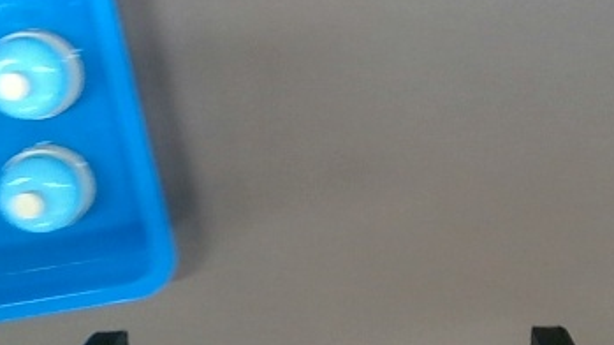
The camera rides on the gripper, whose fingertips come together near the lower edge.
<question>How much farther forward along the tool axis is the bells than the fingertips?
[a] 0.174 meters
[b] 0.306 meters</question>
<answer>b</answer>
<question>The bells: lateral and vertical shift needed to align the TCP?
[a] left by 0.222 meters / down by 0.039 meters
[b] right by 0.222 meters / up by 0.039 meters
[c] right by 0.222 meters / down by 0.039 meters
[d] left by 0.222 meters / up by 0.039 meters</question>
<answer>d</answer>
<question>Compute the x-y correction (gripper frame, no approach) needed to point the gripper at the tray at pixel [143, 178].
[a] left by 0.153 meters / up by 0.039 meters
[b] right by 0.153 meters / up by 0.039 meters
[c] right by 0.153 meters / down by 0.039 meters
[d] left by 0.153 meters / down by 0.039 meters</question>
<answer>d</answer>
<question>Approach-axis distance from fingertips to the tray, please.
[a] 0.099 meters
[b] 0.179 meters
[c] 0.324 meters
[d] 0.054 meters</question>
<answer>c</answer>
